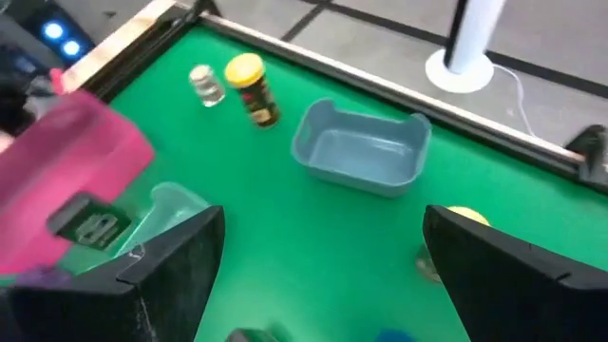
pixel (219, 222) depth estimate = 4 in.
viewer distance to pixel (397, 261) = 14 in.
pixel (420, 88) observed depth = 59 in.
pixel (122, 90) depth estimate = 24 in.
